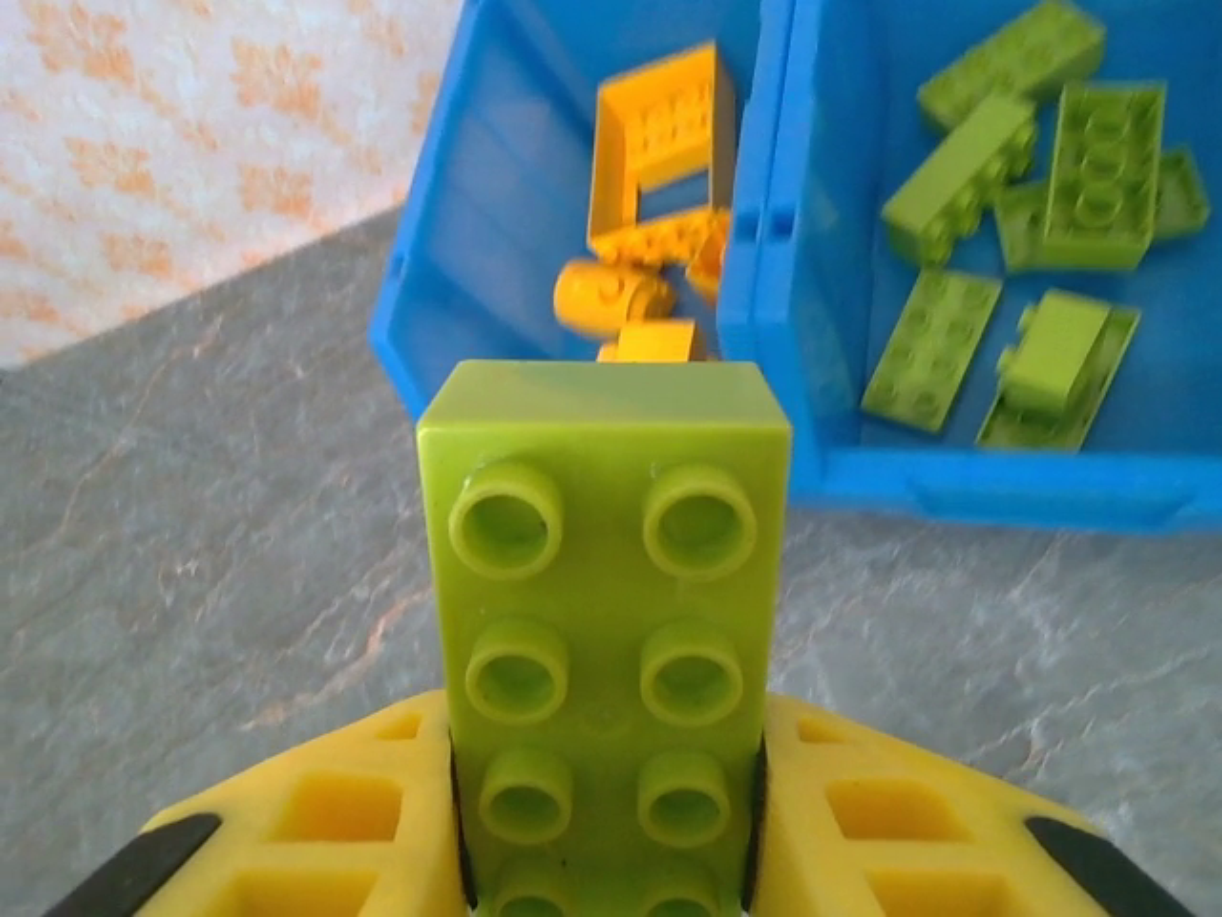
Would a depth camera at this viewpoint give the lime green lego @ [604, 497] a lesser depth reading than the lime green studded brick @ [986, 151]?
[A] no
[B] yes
B
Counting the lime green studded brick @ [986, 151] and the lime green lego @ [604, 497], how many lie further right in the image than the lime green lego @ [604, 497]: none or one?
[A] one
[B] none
A
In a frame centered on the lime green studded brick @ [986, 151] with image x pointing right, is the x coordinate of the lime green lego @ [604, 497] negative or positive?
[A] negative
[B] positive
A
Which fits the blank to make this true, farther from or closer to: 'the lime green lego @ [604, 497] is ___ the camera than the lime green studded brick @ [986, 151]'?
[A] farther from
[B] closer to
B
